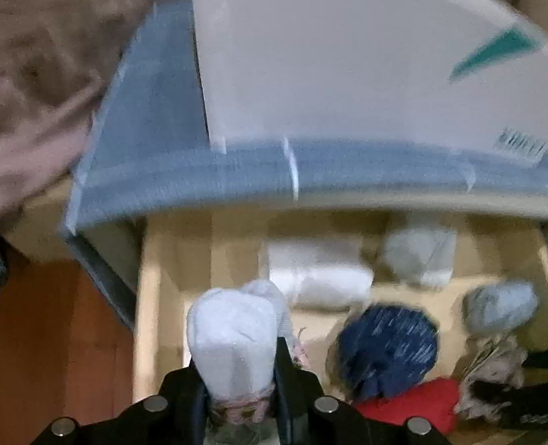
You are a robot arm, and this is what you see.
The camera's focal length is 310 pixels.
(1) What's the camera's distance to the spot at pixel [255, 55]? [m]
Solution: Somewhere near 0.131 m.
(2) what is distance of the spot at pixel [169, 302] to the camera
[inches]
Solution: It's 8.8 in away.
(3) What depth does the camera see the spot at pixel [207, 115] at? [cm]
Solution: It's 15.9 cm away.
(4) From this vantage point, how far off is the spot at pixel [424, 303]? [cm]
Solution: 27.9 cm, roughly.
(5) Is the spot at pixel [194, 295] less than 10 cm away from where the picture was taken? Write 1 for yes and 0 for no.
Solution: 0
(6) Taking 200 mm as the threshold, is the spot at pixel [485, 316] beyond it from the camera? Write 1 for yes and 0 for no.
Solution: 1
